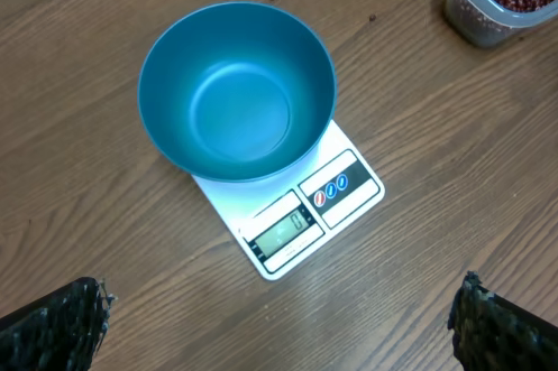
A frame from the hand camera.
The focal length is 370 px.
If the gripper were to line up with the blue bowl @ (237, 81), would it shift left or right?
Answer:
left
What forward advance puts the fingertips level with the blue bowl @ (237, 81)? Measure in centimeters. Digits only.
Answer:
31
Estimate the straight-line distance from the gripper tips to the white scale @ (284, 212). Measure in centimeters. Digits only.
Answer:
27
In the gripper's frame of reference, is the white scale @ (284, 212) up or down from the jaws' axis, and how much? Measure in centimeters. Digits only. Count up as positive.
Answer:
-12
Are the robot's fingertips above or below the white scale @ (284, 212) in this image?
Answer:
below
